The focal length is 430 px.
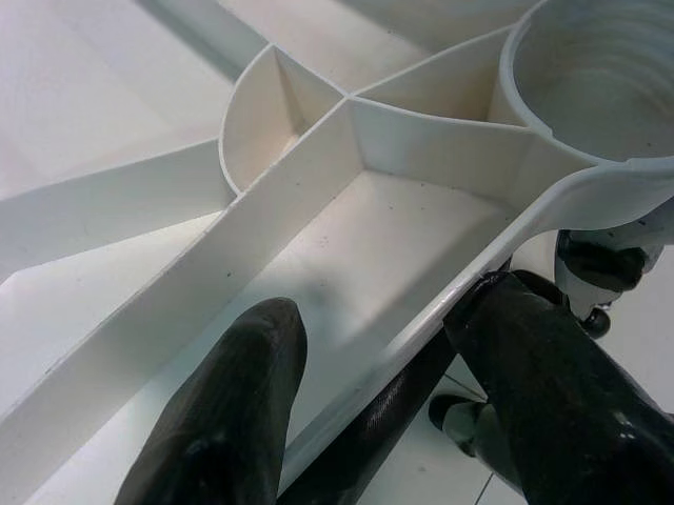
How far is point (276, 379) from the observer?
0.231ft

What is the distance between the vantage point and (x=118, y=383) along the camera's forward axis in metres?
0.122

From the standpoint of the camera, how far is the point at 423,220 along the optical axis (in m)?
0.129

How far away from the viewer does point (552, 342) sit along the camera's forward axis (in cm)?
6.8

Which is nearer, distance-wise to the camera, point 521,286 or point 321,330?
point 521,286

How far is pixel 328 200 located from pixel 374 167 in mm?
20

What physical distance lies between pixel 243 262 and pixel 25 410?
6.7cm

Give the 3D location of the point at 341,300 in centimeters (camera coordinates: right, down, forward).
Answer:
(0.0, 1.5, 13.5)

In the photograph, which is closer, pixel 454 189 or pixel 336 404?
pixel 336 404

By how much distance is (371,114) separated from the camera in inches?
5.11

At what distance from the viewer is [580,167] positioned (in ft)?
0.278

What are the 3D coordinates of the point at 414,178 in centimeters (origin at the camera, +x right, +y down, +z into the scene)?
(2.2, -2.3, 12.9)

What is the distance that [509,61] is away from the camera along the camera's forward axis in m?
0.097

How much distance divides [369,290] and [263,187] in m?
0.045

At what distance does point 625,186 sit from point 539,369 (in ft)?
0.180

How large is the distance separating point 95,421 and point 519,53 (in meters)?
0.154

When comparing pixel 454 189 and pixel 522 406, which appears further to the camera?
pixel 454 189

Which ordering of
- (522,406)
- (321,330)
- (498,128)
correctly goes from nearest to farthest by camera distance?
(522,406) < (498,128) < (321,330)

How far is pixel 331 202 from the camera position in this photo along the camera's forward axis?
14.7 cm

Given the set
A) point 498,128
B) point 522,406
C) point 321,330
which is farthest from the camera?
point 321,330

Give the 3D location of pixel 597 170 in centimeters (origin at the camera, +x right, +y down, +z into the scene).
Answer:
(4.9, -1.6, 8.1)

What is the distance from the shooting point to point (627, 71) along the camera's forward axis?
0.343ft
